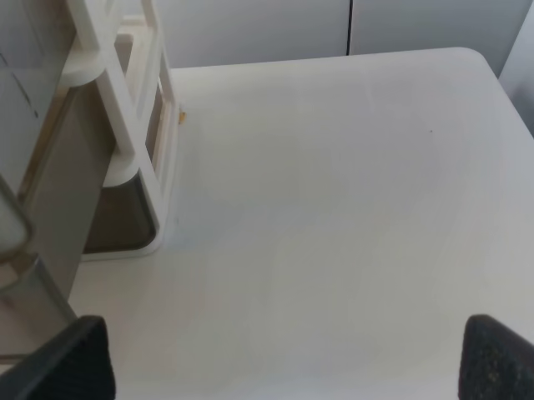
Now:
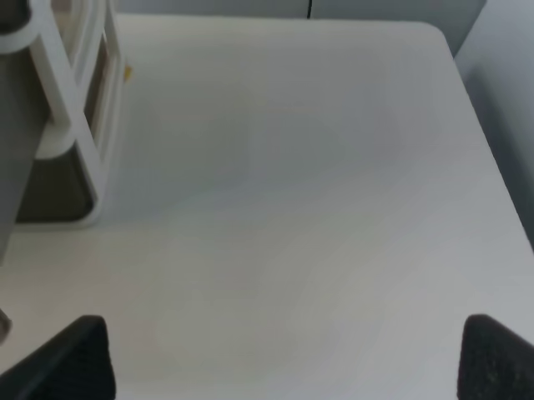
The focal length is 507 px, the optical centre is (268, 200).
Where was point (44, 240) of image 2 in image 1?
[112, 269]
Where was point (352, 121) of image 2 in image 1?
[399, 141]
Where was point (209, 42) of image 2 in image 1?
[256, 85]
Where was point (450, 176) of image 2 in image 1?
[507, 185]
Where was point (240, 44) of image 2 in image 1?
[284, 83]
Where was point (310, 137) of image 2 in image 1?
[359, 160]
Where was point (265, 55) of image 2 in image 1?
[309, 90]
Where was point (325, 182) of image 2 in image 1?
[378, 199]
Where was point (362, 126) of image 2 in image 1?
[410, 145]
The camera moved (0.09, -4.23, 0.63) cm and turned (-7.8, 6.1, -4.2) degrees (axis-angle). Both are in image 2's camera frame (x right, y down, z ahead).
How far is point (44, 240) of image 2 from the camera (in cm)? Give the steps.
In image 1: (112, 269)
Lens distortion: small
With the camera's turn undone = (112, 269) rotated by (7.8, -6.1, 4.2) degrees = (50, 187)
Parallax in y = 187 − 240 = -53 px
Pixels from centre = 187 − 200 = -13 px
Depth = (focal length × move down − pixels from centre × move ahead) / parallax = (507 × (-4.23) − (-13) × 0.63) / (-53) = (-2144.61 − (-8.19)) / (-53) = -2136.42 / (-53) = 40.3 cm
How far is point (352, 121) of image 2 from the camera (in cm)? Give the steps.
In image 1: (399, 141)
Lens distortion: small
With the camera's turn undone = (399, 141) rotated by (7.8, -6.1, 4.2) degrees = (352, 80)
Parallax in y = 80 − 121 = -41 px
Pixels from centre = 80 − 200 = -120 px
Depth = (focal length × move down − pixels from centre × move ahead) / parallax = (507 × (-4.23) − (-120) × 0.63) / (-41) = (-2144.61 − (-75.6)) / (-41) = -2069.01 / (-41) = 50.5 cm
